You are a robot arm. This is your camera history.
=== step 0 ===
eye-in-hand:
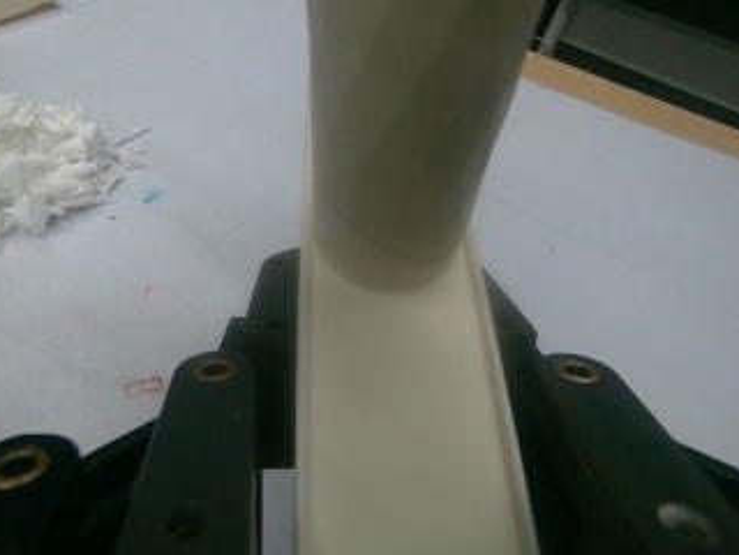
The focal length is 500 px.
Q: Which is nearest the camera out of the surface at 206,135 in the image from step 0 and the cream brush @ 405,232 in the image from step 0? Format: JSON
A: {"answer": "cream brush @ 405,232 in the image from step 0"}
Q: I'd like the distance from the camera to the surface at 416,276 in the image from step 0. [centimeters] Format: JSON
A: {"answer_cm": 8.6}
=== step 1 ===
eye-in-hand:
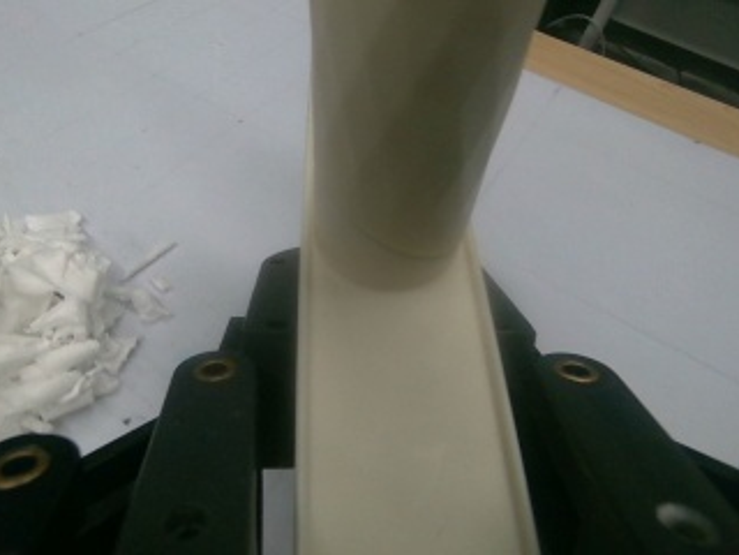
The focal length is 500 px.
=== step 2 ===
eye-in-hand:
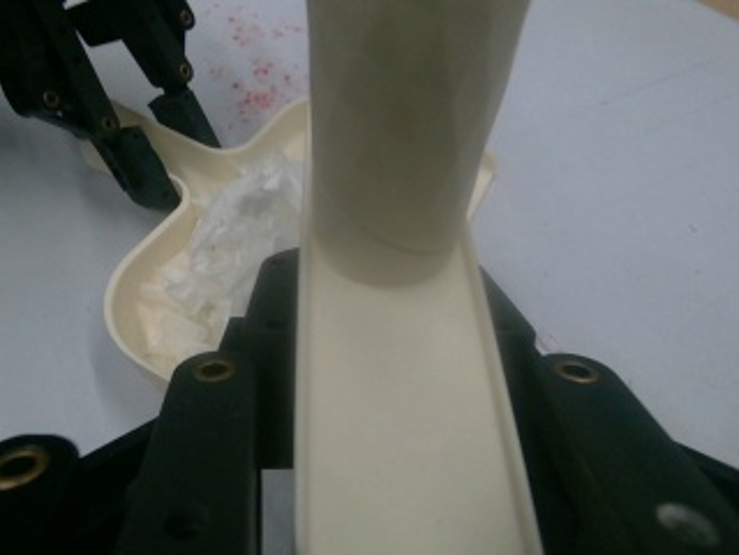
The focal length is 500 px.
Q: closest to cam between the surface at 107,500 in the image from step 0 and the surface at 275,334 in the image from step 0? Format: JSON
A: {"answer": "surface at 107,500 in the image from step 0"}
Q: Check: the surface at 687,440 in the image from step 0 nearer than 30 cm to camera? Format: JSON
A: {"answer": true}
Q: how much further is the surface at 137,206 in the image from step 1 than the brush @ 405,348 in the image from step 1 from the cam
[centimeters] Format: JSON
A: {"answer_cm": 12.6}
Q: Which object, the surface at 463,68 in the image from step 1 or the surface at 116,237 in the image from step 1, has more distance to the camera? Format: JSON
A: {"answer": "surface at 116,237 in the image from step 1"}
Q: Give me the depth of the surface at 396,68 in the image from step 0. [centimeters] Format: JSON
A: {"answer_cm": 6.2}
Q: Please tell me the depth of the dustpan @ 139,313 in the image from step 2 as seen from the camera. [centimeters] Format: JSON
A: {"answer_cm": 18.4}
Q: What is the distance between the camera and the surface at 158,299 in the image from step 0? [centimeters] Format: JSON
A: {"answer_cm": 20.7}
